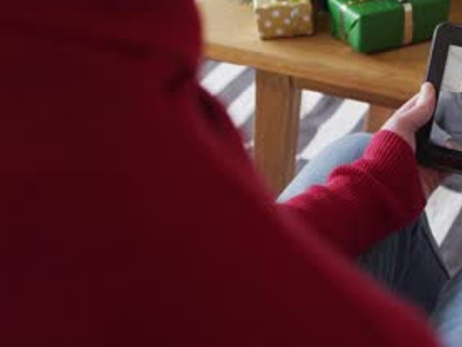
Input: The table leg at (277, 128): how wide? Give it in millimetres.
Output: Just about 65 mm.
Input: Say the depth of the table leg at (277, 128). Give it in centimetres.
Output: The camera is 222.1 cm from the table leg at (277, 128).
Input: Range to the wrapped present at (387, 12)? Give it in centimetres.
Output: The camera is 203.4 cm from the wrapped present at (387, 12).
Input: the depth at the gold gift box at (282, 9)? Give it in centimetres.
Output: The depth is 206.5 cm.
